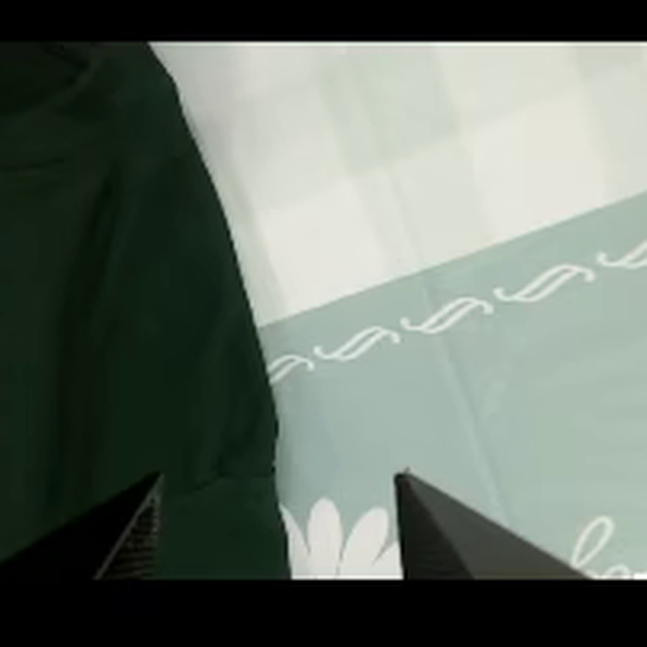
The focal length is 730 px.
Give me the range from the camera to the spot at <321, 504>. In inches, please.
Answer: It's about 12.2 in away.
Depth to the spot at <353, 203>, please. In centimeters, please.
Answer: The spot at <353, 203> sits about 27.8 cm away.
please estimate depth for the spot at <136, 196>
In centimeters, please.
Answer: About 28.1 cm.
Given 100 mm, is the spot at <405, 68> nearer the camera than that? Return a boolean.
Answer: False
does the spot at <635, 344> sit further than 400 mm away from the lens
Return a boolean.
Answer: False
